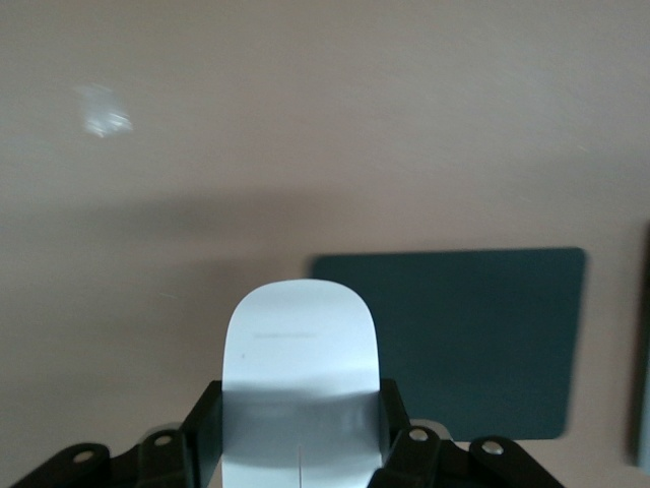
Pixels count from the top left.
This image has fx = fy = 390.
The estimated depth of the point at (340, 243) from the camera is 29 cm.
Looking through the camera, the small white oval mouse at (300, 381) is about 14 cm away.
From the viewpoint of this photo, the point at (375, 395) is 14 cm away.
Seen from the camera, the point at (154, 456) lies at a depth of 10 cm.
